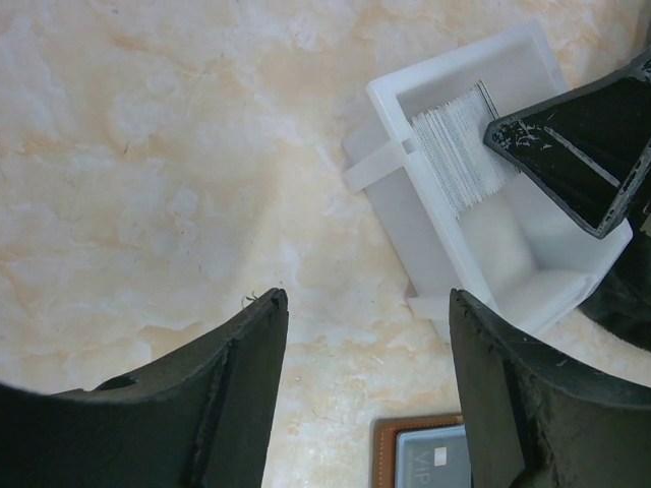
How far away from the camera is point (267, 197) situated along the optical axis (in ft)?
0.866

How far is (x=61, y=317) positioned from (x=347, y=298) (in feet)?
0.494

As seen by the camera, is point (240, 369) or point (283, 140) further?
point (283, 140)

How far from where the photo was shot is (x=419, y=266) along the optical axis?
262 mm

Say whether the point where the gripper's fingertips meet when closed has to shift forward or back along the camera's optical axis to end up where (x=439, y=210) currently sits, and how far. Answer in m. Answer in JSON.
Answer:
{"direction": "forward", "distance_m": 0.060}

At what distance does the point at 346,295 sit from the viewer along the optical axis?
0.272m

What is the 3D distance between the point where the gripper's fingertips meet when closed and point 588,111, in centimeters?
11.9

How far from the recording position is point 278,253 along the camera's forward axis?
26.3cm

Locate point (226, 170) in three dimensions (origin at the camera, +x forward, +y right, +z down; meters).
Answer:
(0.259, -0.056, -0.042)

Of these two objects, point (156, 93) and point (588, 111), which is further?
point (156, 93)

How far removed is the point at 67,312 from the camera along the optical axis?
0.754 ft

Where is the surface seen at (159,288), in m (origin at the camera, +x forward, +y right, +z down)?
(0.243, -0.088, 0.024)

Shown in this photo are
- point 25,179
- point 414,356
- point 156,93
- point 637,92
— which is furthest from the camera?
point 414,356

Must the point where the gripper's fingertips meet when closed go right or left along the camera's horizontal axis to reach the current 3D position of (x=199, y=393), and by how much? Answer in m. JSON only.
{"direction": "left", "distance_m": 0.035}

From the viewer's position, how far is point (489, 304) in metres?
0.213

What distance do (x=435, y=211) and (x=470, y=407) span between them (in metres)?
0.111

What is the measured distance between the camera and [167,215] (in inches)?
9.74

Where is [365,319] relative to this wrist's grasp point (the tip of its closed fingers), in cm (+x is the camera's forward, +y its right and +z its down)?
(12.6, 1.1, 2.8)

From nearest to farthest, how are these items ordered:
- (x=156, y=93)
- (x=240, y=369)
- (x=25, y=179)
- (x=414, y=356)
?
(x=240, y=369) < (x=25, y=179) < (x=156, y=93) < (x=414, y=356)

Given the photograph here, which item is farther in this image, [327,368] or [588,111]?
[327,368]

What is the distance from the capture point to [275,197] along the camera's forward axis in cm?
26.5

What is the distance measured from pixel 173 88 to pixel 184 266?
10.0 centimetres

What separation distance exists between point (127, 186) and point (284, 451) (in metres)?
0.170

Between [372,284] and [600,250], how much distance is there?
0.481 feet

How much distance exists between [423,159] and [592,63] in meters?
0.264

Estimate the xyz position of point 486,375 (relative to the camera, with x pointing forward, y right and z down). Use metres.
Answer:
(0.101, 0.038, 0.031)

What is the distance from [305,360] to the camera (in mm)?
261
